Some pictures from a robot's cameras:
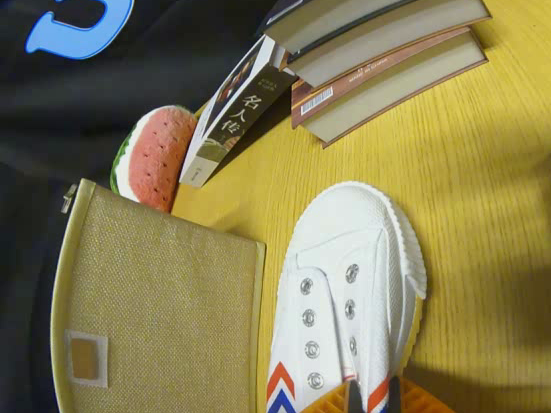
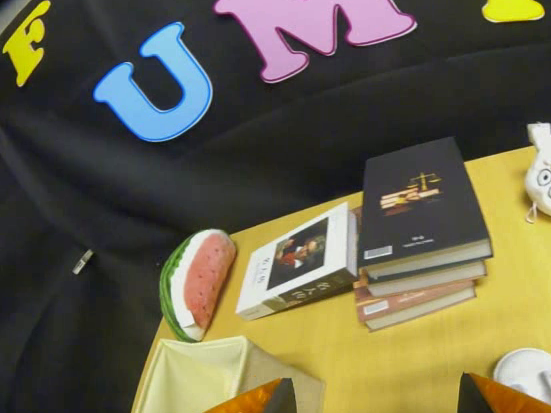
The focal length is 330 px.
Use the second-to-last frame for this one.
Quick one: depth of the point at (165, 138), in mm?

Depth: 601 mm.

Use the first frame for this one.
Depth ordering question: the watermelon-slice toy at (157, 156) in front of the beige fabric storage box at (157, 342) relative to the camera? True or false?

false

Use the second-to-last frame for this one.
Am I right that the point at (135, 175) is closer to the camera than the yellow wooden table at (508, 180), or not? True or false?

false

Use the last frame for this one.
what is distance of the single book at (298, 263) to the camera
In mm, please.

It's about 547 mm away.

